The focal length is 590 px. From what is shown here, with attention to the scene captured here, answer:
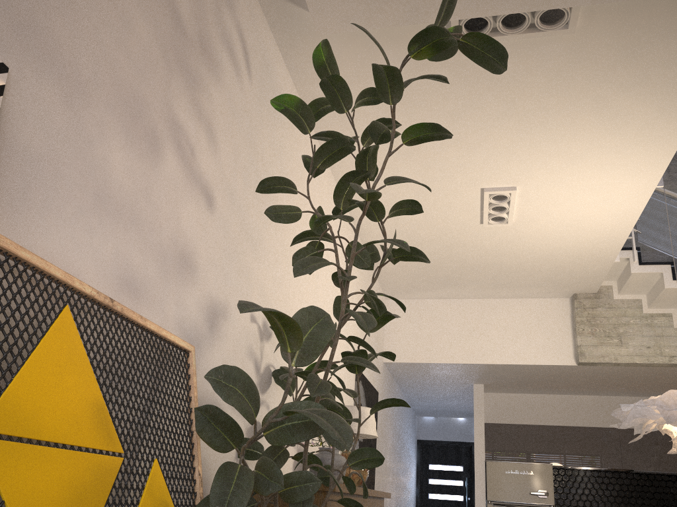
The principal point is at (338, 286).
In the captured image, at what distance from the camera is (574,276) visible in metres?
6.39

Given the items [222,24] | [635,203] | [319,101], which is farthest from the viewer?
[635,203]

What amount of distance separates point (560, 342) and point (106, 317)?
6.16 m

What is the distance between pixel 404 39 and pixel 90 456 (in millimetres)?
2762

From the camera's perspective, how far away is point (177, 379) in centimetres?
220

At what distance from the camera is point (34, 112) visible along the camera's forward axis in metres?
1.50

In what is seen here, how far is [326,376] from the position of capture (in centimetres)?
200

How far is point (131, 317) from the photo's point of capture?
1.77 metres

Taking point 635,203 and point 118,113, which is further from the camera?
point 635,203

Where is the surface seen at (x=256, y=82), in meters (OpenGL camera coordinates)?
(-0.43, 1.07, -3.06)

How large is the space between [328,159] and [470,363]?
16.5 feet

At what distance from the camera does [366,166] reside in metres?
2.65

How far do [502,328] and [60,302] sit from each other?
614 cm

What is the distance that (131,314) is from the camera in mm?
1779

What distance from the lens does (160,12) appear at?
2.11m

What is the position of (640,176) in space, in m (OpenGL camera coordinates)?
(2.29, 0.83, -4.44)

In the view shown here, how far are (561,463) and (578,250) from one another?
346 cm

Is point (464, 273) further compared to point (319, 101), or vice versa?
point (464, 273)

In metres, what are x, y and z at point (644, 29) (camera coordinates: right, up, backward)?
(1.63, 1.36, -3.11)

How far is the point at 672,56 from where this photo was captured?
3273 mm

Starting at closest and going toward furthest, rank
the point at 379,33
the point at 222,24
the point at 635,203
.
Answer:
the point at 222,24 < the point at 379,33 < the point at 635,203

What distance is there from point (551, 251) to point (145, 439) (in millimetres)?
4942

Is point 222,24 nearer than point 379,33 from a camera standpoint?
Yes
